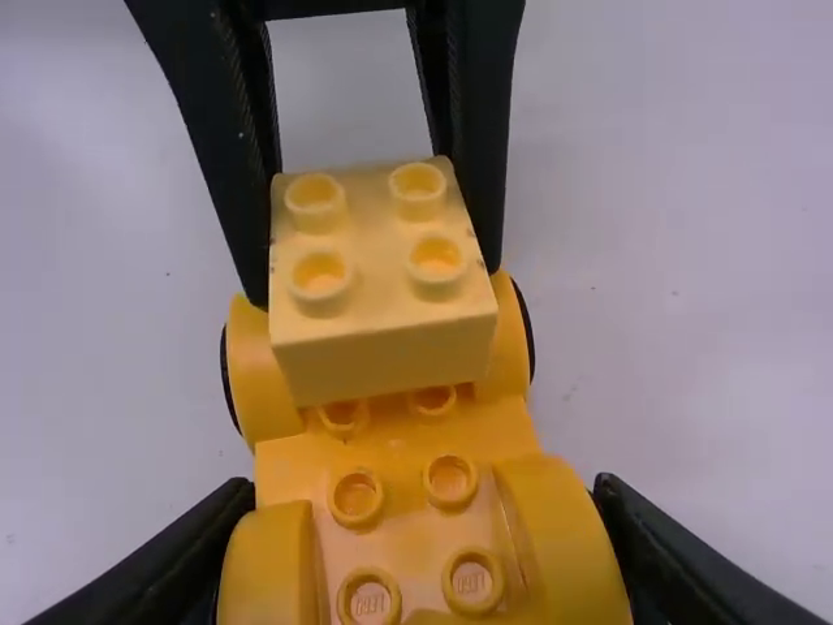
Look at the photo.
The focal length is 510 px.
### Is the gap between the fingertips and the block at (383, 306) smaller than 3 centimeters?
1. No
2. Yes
1.

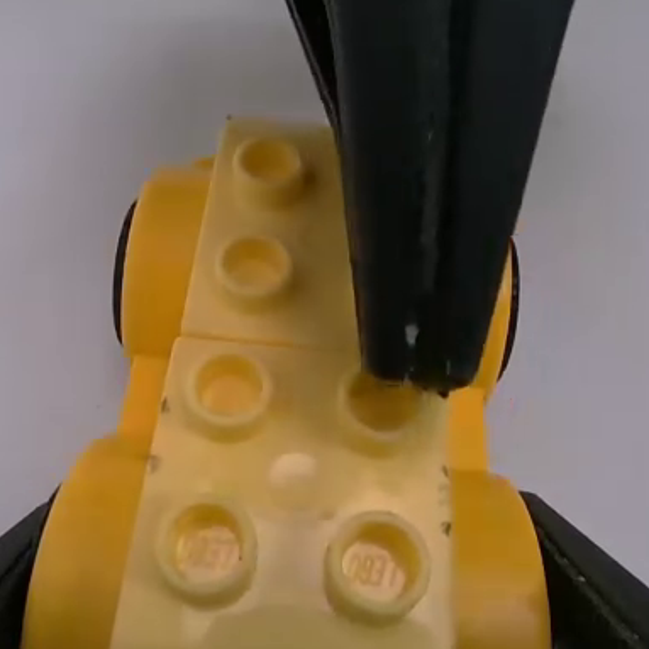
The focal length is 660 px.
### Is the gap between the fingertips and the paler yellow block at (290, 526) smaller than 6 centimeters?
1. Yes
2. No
1.

